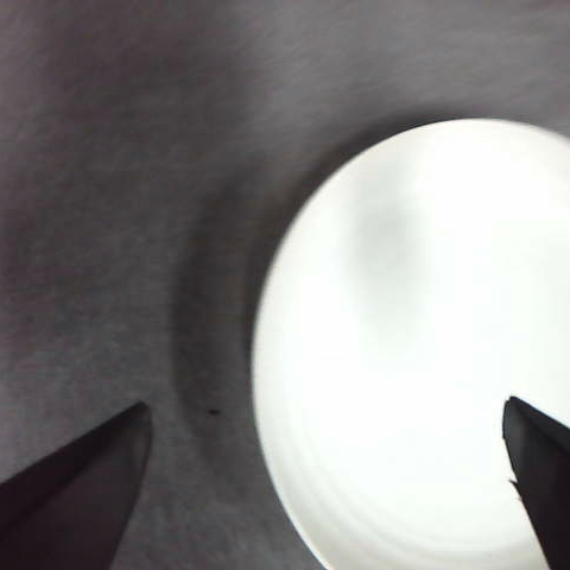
Prompt: Could you estimate how far the white plate at [477, 261] is from the camera?
(1) 0.240 m
(2) 0.737 m
(3) 0.421 m
Response: 1

Prompt: Can you confirm the white plate at [477, 261] lies to the right of the end effector?
(1) No
(2) Yes
Response: 2

